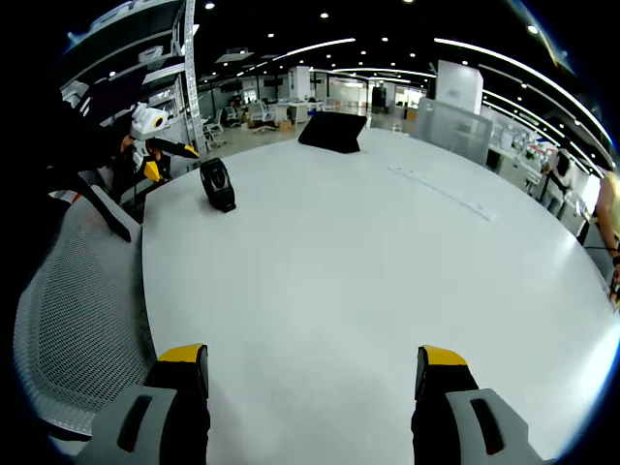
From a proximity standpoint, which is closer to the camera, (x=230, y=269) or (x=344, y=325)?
(x=344, y=325)

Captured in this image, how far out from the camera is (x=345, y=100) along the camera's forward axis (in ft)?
14.833

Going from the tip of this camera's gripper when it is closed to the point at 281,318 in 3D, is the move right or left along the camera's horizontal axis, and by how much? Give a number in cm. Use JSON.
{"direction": "left", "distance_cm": 3.5}

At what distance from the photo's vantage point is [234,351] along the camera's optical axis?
0.166 m

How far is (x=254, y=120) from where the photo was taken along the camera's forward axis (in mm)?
4047

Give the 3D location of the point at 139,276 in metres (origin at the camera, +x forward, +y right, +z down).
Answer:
(0.255, -0.292, 0.051)

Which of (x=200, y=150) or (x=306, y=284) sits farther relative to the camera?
(x=200, y=150)

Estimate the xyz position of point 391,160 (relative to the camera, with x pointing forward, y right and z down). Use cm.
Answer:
(51.8, 22.7, -24.5)

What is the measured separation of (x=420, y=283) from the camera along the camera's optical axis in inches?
8.57

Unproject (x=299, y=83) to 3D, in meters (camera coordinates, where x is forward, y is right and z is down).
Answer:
(4.156, -0.324, -4.283)

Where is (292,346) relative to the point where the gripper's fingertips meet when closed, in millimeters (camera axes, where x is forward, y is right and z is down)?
(46, -22, 30)

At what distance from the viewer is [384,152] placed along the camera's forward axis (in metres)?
0.569

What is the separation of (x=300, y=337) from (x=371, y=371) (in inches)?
2.86

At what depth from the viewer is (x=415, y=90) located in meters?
3.719

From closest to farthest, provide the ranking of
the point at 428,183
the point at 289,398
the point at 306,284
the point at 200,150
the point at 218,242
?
the point at 289,398
the point at 306,284
the point at 218,242
the point at 428,183
the point at 200,150

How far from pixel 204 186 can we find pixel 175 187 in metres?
0.215

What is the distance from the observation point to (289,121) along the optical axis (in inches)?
151.26

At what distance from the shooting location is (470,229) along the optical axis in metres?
0.292

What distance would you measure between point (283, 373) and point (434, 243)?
10.32 inches

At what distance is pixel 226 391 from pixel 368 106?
20.604 ft

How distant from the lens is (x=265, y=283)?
0.740 feet

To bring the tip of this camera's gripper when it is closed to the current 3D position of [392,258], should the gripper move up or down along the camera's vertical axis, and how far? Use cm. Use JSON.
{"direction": "up", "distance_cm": 4.7}

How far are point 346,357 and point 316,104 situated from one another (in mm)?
5074

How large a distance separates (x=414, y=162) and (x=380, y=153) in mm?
108

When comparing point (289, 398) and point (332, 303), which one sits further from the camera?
point (332, 303)

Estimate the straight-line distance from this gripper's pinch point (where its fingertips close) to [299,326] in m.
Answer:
0.065

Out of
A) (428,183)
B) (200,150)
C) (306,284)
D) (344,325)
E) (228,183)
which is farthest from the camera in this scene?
(200,150)
